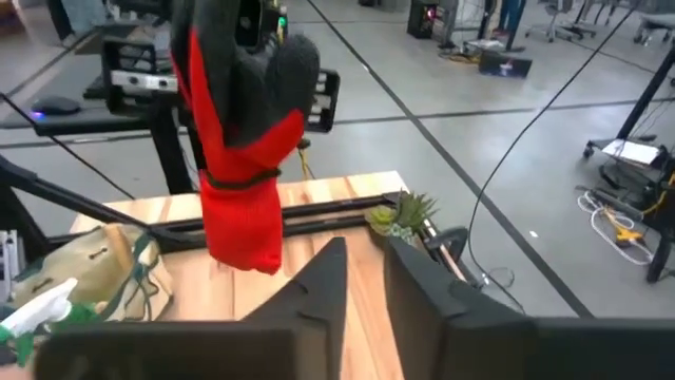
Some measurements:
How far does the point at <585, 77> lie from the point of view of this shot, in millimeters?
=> 4010
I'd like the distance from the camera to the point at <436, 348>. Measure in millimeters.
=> 65
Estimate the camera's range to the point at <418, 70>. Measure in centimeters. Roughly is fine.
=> 404
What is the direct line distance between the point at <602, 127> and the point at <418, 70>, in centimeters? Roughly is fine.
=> 194
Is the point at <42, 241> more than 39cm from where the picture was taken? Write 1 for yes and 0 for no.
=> 1
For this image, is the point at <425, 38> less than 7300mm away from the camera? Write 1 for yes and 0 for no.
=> 1
